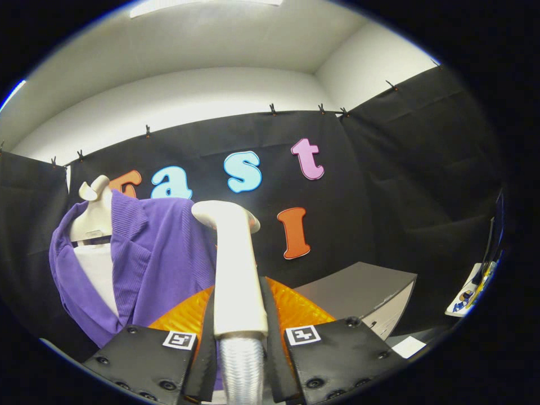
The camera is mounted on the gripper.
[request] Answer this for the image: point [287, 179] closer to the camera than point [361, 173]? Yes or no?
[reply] Yes.
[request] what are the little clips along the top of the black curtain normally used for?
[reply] holding fabric in place
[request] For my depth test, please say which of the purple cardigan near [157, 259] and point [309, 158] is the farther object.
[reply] point [309, 158]
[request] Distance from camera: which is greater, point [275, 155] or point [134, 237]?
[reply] point [275, 155]
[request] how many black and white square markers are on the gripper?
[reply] two
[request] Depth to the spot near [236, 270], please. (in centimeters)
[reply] 11.2
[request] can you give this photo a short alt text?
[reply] a robot gripper holds a white-headed tool near a purple cardigan on a white form, with colorful letters on a black curtain behind.
